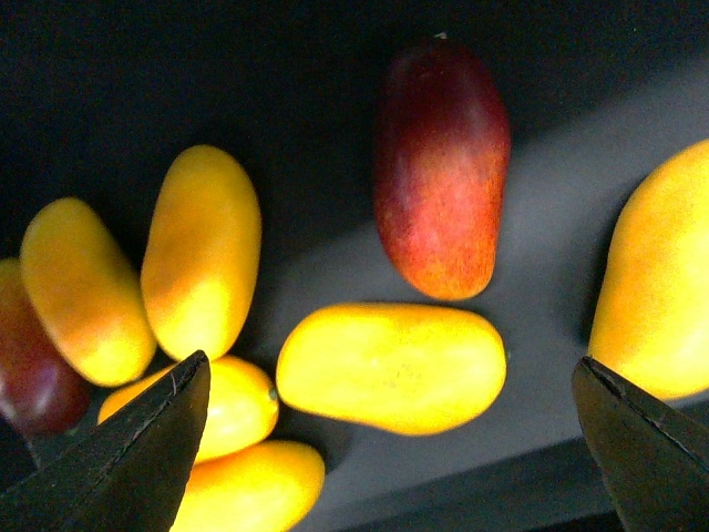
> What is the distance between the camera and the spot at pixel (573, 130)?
About 218 mm.
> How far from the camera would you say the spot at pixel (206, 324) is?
Around 230 mm.
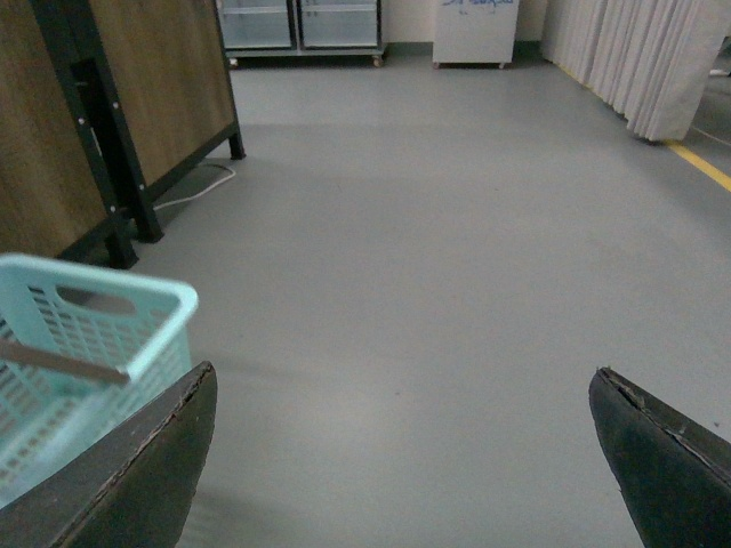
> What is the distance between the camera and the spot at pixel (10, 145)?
About 805 mm.
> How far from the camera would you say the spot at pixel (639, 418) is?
Around 83 mm.
